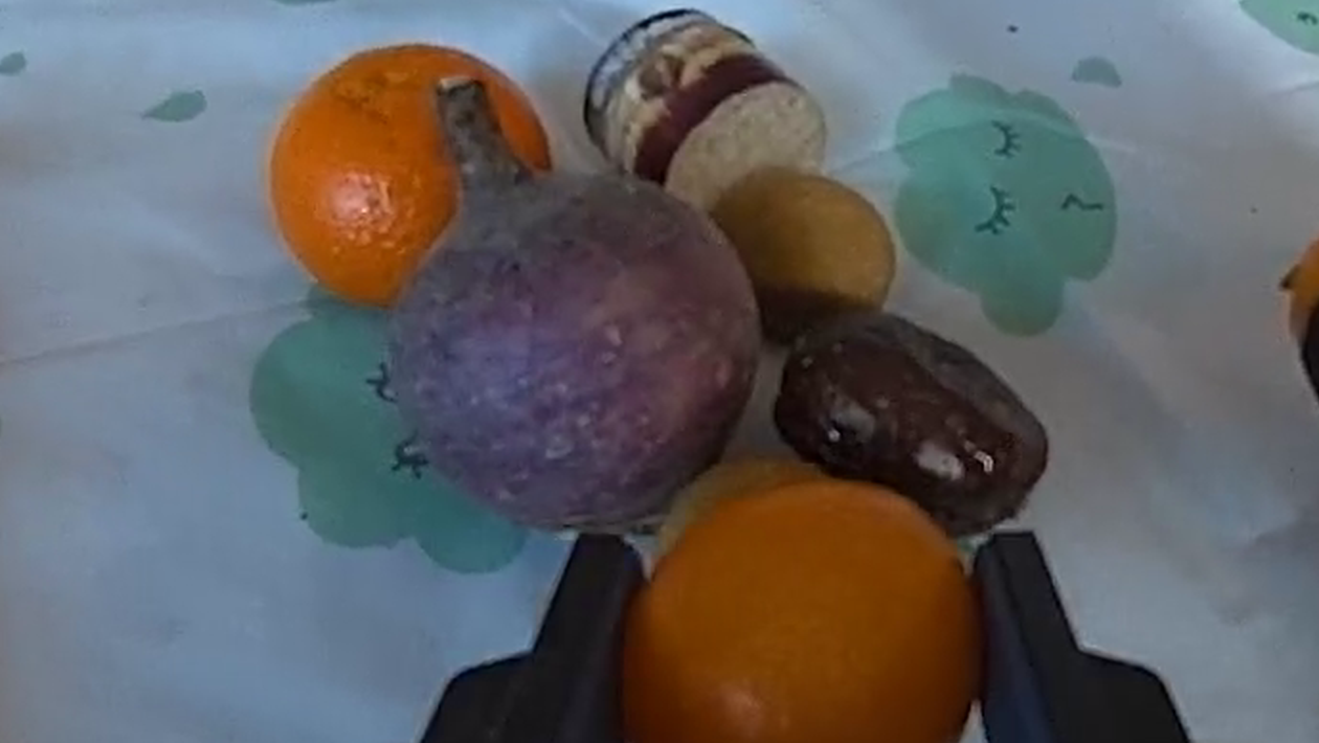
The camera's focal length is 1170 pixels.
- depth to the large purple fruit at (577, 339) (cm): 13
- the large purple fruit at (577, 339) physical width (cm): 4
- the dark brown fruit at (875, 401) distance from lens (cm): 15
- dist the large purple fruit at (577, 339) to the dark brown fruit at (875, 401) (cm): 4
